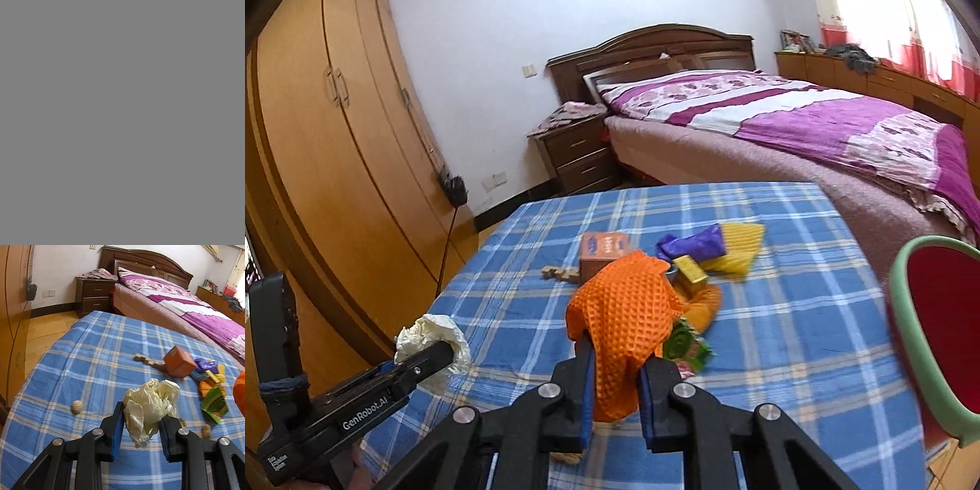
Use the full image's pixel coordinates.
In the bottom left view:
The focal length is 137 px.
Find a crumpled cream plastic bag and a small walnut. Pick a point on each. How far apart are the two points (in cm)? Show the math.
Crumpled cream plastic bag: pixel (151, 402), depth ≈ 9.3 cm
Small walnut: pixel (77, 407), depth ≈ 17.0 cm
Gap across the image ≈ 10.1 cm
Depth gap = 17.0 - 9.3 = 7.7 cm
Distance = √(gap across the image² + depth gap²) = √(10.1² + 7.7²) = 12.7 cm
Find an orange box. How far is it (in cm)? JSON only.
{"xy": [178, 362], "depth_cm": 25.4}
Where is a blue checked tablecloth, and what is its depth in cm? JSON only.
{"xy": [91, 366], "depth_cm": 24.2}
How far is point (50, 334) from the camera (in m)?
1.149
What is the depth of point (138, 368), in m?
0.277
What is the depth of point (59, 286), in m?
1.259
